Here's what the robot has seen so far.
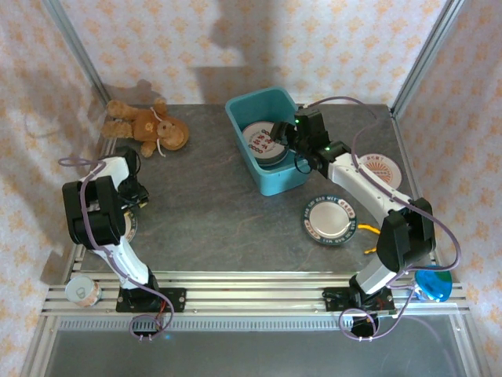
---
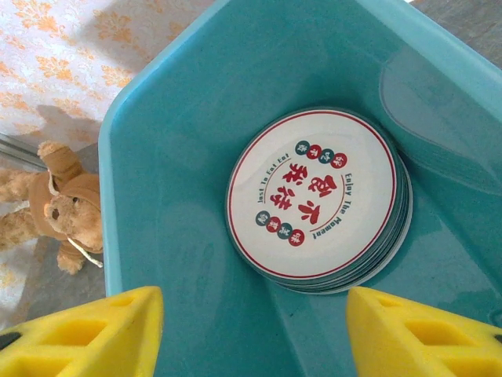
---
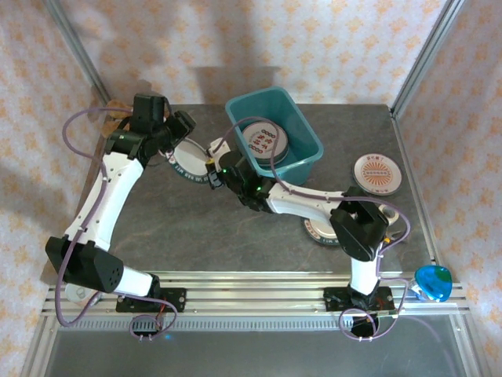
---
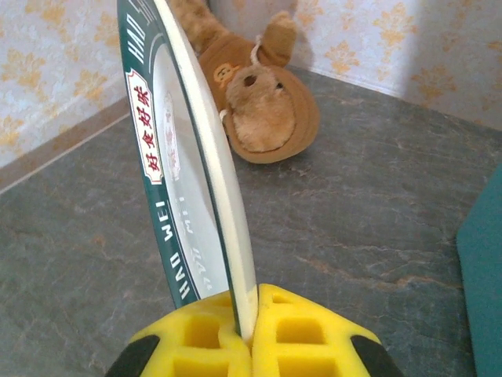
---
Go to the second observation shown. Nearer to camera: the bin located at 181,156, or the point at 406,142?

the point at 406,142

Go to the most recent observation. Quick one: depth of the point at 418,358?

237 mm

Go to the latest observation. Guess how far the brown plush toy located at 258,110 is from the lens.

340 mm

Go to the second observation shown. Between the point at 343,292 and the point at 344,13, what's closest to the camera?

the point at 344,13

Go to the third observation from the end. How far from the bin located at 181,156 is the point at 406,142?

209 mm

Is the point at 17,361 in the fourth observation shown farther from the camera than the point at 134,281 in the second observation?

yes

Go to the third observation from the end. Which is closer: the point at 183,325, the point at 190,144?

the point at 183,325

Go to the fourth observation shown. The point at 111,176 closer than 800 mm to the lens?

yes

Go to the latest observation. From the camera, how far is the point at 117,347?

260 mm

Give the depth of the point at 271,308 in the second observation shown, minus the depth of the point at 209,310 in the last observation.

229 mm

